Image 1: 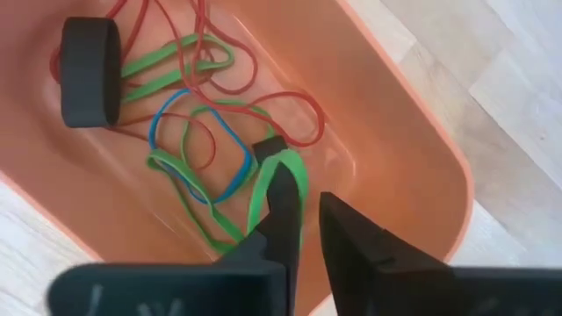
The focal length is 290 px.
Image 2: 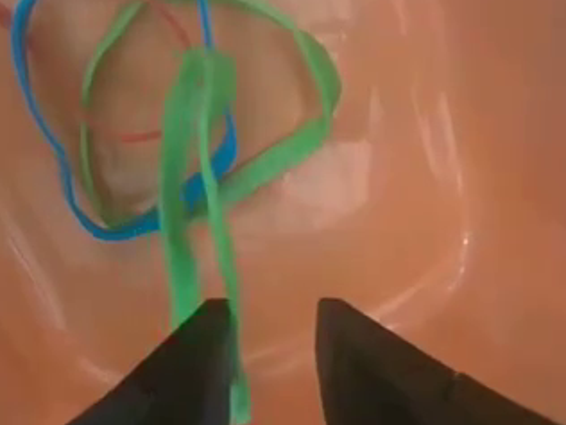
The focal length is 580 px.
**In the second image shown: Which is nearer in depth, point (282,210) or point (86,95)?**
Looks like point (86,95).

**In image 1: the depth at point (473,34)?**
Somewhere near 0.180 meters.

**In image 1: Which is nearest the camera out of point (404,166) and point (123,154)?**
Point (404,166), I think.

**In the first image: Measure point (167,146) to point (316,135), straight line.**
It comes to 0.088 meters.

